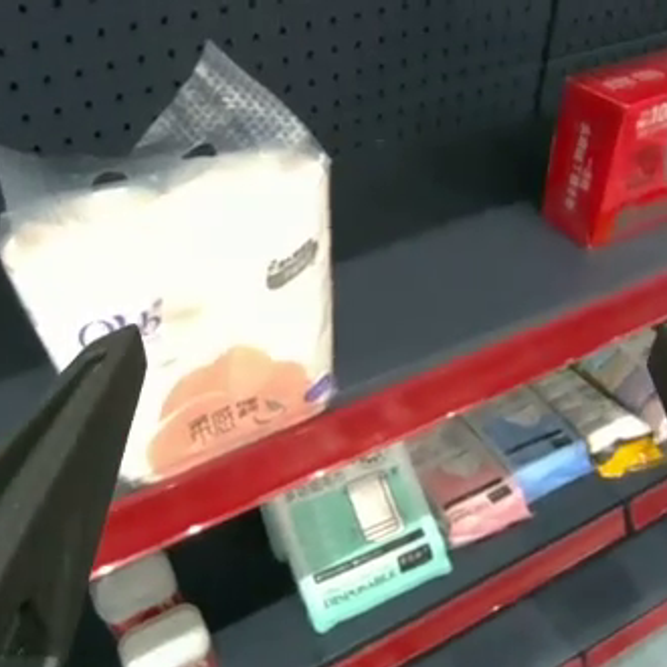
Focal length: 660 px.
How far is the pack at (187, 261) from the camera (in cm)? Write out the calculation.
Physical size ≈ 15.7 cm
Edge pixels: (35, 329), (331, 198)
Apparent size = sqrt((331 - 35)^2 + (329 - 198)^2) = 324 px
Distance = focal length * physical size / apparent size = 660 * 15.7 / 324 = 32.0 cm
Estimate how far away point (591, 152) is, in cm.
50.5
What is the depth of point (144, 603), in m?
0.692
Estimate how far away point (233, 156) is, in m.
0.321
